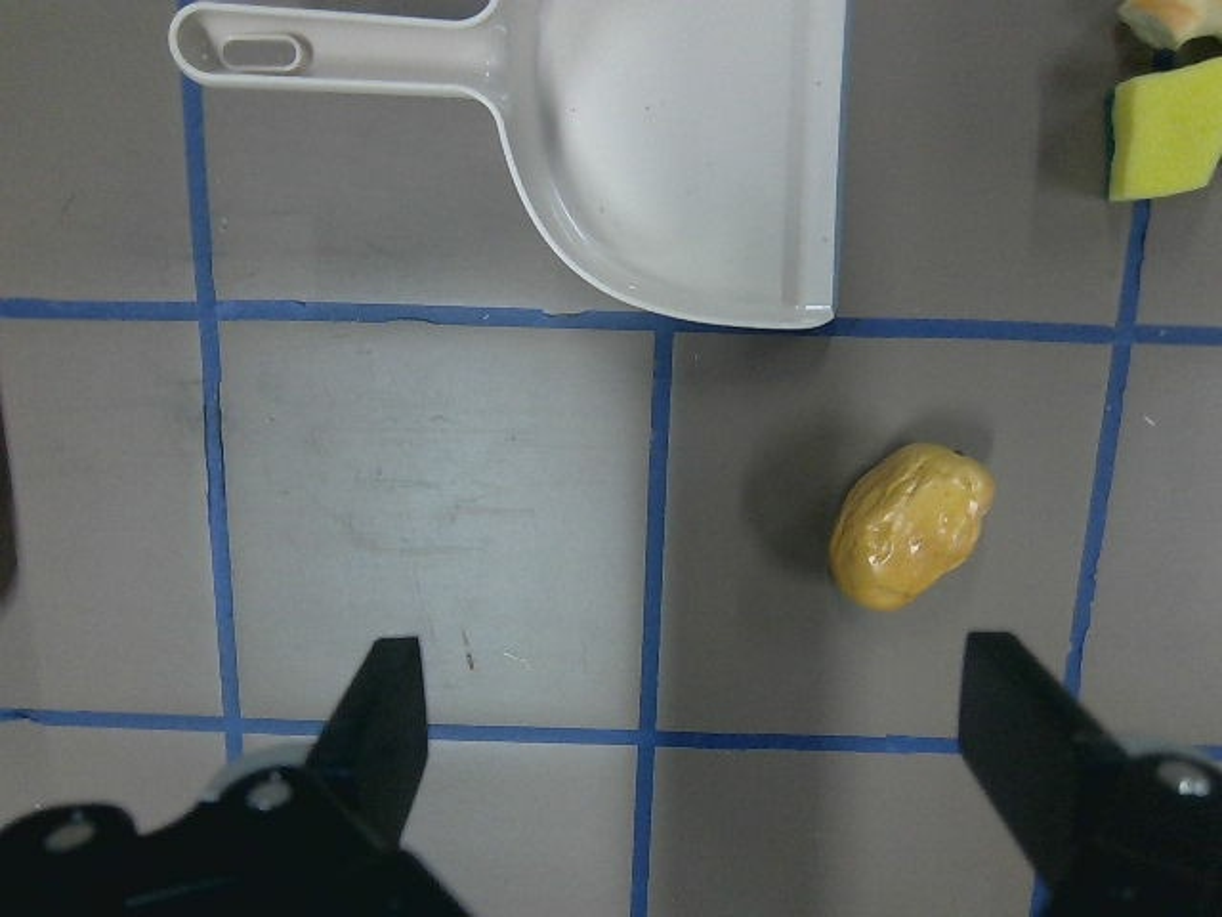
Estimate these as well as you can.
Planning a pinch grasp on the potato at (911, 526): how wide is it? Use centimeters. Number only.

6.4

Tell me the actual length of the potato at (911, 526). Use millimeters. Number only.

95

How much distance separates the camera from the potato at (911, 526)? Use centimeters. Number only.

44.2

